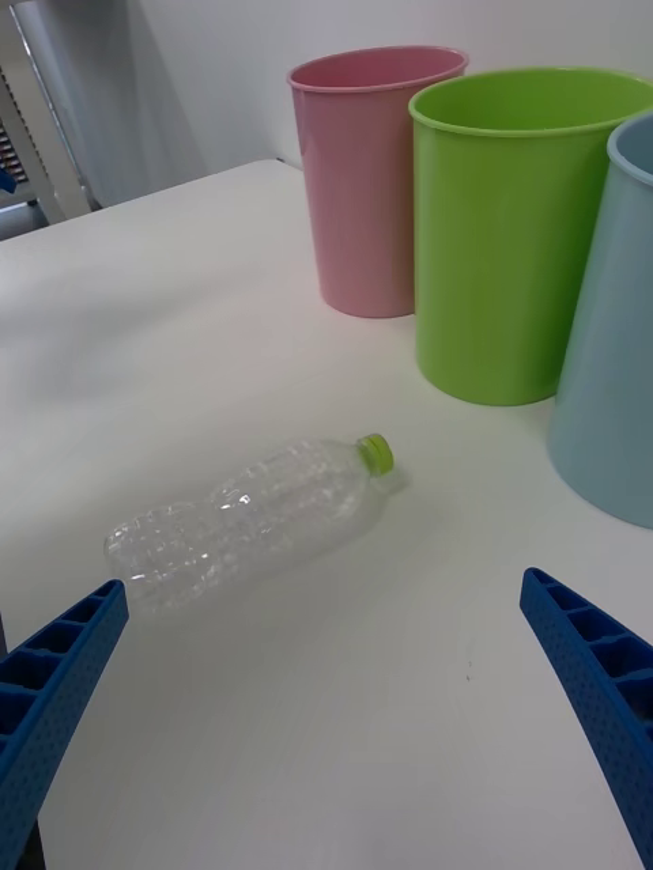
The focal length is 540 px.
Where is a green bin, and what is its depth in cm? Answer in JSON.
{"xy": [516, 230], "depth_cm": 36.0}
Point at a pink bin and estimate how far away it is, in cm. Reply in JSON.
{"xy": [369, 176], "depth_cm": 47.2}
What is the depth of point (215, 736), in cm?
30.4
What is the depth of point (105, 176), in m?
2.309
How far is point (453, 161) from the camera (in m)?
0.347
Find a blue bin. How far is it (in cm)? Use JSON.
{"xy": [618, 340], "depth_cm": 31.2}
